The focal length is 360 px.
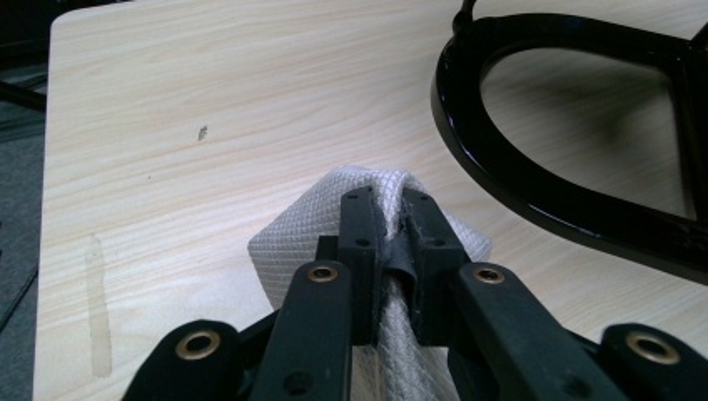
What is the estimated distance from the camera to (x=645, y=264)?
230 millimetres

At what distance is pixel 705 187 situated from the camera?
0.260 m

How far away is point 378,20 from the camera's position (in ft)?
1.232

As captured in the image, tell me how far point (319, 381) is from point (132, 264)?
0.711ft

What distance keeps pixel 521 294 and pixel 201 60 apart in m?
0.345

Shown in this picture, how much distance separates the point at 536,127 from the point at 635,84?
126 mm

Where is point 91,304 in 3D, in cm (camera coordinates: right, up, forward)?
(-15.1, -6.0, 20.7)

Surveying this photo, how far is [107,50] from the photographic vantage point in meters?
0.334

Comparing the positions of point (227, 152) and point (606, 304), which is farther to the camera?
point (227, 152)

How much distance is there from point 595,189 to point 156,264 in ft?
1.001

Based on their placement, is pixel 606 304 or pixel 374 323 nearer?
pixel 374 323

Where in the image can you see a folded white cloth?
(318, 216)

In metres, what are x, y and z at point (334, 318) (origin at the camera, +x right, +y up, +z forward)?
(-0.003, -0.020, 0.061)

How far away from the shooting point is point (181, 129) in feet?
0.927

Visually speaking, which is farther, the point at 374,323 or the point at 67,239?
the point at 67,239

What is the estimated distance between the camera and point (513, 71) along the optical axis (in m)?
0.336

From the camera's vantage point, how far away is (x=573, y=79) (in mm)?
333

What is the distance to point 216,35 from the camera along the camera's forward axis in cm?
35.1
